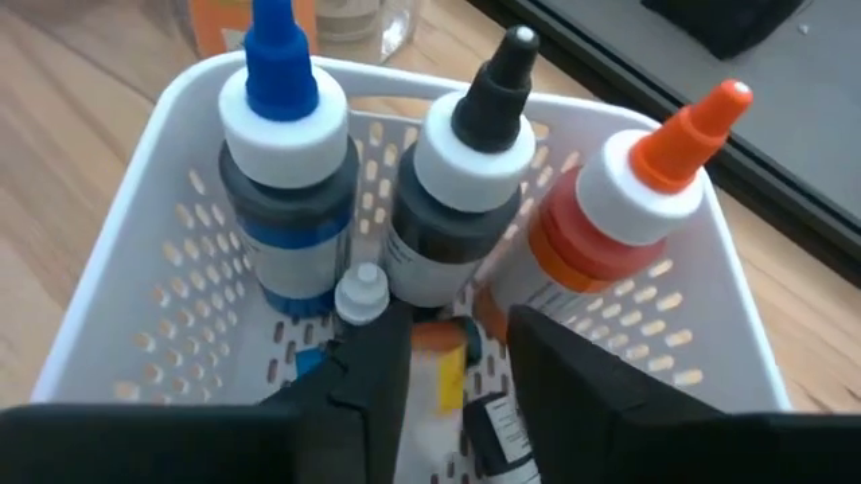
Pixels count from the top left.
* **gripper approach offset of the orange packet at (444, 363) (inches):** 1.7
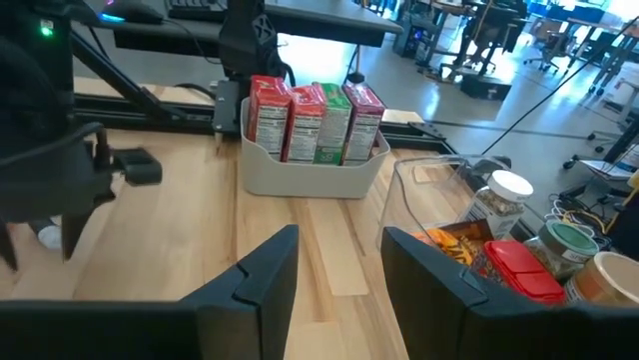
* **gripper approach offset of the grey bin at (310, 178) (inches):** 11.9
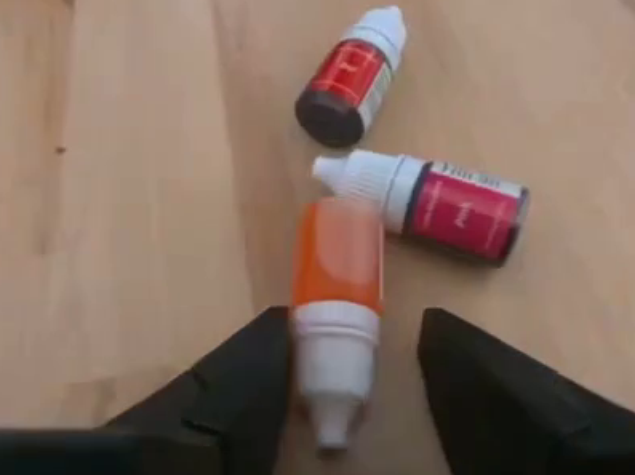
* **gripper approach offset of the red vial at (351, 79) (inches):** 1.3
